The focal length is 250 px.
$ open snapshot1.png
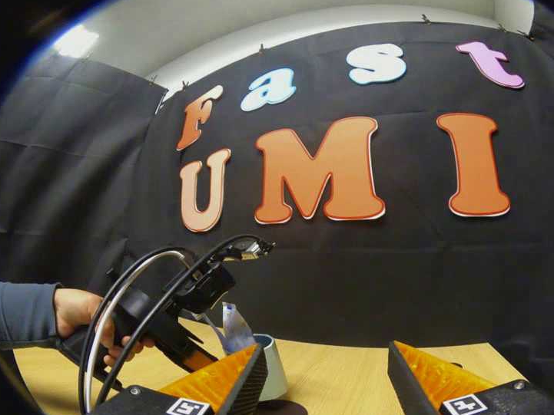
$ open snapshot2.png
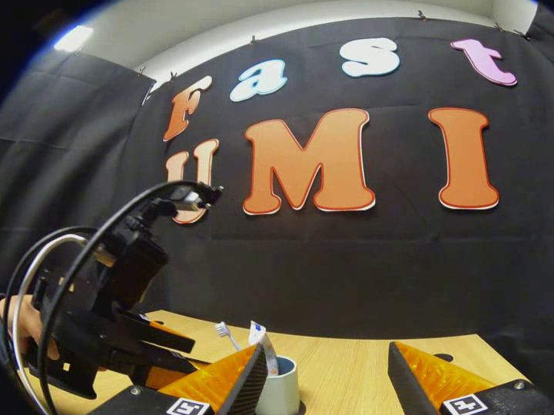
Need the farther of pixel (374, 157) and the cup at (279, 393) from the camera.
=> pixel (374, 157)
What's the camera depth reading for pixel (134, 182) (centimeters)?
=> about 97.2 cm
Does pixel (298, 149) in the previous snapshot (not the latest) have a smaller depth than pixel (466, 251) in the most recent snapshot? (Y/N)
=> N
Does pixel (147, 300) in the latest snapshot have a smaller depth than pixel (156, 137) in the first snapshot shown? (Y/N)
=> Y
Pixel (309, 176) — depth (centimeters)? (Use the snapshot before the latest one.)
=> about 61.9 cm
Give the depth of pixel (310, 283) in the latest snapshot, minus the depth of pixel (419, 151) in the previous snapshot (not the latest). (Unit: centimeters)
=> 9.5 cm
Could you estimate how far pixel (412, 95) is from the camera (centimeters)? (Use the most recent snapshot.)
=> about 51.6 cm
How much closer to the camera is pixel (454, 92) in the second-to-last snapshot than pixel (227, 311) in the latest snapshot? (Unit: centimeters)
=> 24.8 cm
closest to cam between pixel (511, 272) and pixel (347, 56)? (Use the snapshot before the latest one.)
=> pixel (511, 272)
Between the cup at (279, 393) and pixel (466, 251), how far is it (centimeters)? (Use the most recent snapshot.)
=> about 49.4 cm
